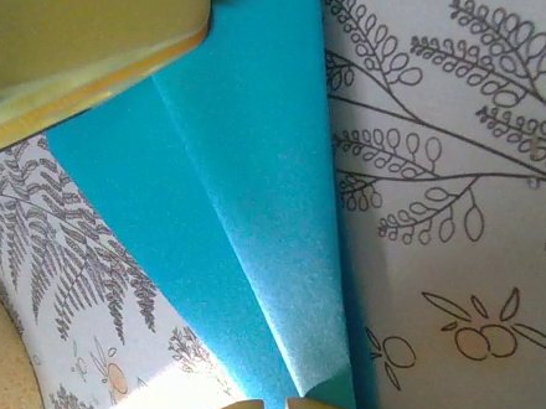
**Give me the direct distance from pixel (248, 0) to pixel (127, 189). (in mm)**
55mm

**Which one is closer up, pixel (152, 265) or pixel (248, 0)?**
pixel (248, 0)

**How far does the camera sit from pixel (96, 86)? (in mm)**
78mm

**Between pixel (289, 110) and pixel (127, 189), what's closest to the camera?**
pixel (289, 110)

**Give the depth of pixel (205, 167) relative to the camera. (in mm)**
95mm

